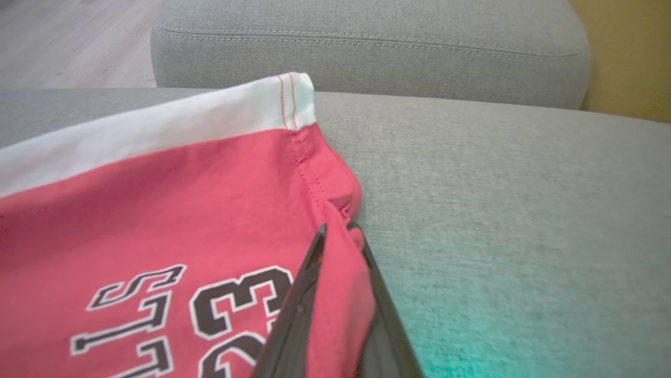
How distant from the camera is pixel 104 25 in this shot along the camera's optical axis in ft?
3.232

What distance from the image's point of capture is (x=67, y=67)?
852 millimetres

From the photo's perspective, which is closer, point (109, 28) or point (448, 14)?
point (448, 14)

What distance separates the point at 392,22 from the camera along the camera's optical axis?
0.912 feet

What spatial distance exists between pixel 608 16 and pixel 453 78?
0.210 metres

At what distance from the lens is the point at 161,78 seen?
318 millimetres

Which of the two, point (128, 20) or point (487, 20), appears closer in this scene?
point (487, 20)

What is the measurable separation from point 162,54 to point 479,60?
37.1cm

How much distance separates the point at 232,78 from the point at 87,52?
1.056 m

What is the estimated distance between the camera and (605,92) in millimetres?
300

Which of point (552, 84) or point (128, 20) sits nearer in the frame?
point (552, 84)

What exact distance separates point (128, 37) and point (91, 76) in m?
0.234

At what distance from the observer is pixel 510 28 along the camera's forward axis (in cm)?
27.4

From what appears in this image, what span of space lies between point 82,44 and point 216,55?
112.2 cm

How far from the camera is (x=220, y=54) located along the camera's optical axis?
30.1 cm

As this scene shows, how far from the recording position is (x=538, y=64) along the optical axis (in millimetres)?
284

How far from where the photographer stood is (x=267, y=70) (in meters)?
0.305

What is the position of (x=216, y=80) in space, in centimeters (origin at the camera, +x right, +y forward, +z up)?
(-14.6, 31.2, 15.8)

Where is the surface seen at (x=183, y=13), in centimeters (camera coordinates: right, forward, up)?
(-18.2, 29.8, 23.4)

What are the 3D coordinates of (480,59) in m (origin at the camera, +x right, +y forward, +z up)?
(0.162, 0.284, 0.169)

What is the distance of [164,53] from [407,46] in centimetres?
28.7
